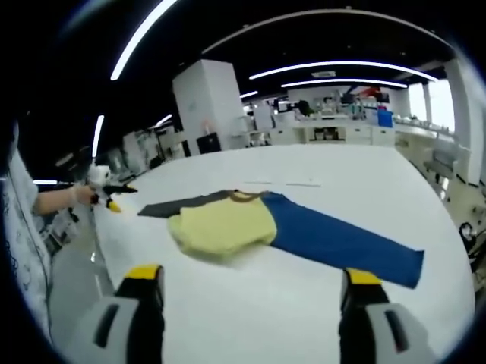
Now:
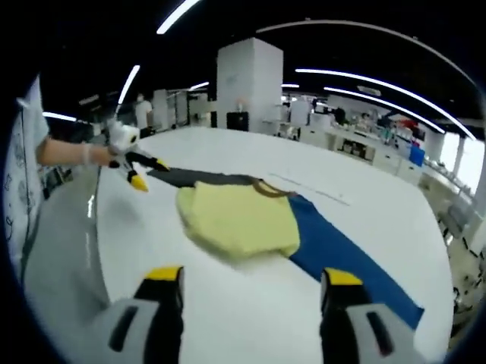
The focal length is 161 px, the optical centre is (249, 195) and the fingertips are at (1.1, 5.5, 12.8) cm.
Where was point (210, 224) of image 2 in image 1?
[198, 236]
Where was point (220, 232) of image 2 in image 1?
[207, 240]
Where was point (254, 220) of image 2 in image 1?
[234, 223]
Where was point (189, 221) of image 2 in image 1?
[180, 239]
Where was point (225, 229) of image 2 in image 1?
[210, 236]
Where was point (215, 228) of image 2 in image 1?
[202, 239]
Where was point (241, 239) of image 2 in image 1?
[225, 241]
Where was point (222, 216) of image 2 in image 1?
[205, 228]
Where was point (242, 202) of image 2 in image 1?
[222, 212]
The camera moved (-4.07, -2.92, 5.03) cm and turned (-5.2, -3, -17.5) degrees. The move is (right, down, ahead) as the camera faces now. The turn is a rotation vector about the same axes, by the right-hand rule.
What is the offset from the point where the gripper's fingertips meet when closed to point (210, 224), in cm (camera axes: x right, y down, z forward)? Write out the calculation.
In image 1: (198, 236)
Lens distortion: small
With the camera's turn undone = (198, 236) rotated by (5.2, 3, 17.5) degrees = (200, 205)
Shift in y = 205 − 224 = -19 px
Pixels from centre = 205 − 195 = 10 px
Depth = (focal length × move down − pixels from centre × move ahead) ÷ shift = (161 × (-2.92) − 10 × 5.03) ÷ (-19) = (-470.12 − 50.3) ÷ (-19) = -520.42 ÷ (-19) = 27.4 cm
Right of the camera ≈ -6.9 cm
Down from the camera ≈ 5.1 cm
From the fingertips = (right, down, depth) − fingertips = (-6.9, 5.1, 27.4) − (1.1, 5.5, 12.8) = (-8.0, -0.4, 14.6) cm
Would closing now pinch that exact spot? no
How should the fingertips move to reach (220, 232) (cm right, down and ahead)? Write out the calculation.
In image 1: (207, 240)
Lens distortion: small
With the camera's turn undone = (207, 240) rotated by (5.2, 3, 17.5) degrees = (207, 211)
Shift in y = 211 − 232 = -21 px
Pixels from centre = 211 − 195 = 16 px
Depth = (focal length × move down − pixels from centre × move ahead) ÷ shift = (161 × (-2.92) − 16 × 5.03) ÷ (-21) = (-470.12 − 80.48) ÷ (-21) = -550.6 ÷ (-21) = 26.2 cm
Right of the camera ≈ -4.9 cm
Down from the camera ≈ 6.3 cm
From the fingertips = (right, down, depth) − fingertips = (-4.9, 6.3, 26.2) − (1.1, 5.5, 12.8) = (-6.0, 0.8, 13.4) cm
Would closing now pinch that exact spot? no
